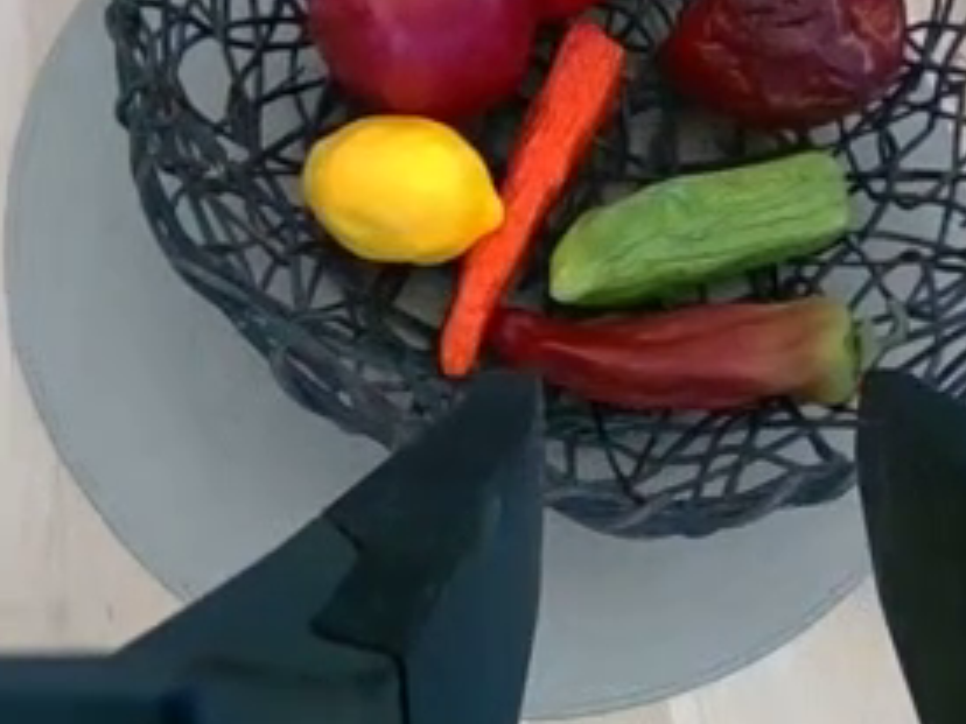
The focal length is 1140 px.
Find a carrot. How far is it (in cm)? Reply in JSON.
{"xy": [523, 176], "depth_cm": 40.9}
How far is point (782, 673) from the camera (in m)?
0.39
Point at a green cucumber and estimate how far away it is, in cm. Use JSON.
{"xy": [705, 222], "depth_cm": 40.3}
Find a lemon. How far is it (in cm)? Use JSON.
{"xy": [400, 190], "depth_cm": 37.6}
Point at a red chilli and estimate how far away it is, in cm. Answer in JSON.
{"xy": [663, 351], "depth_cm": 38.5}
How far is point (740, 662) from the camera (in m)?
0.39
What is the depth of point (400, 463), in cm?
8.5
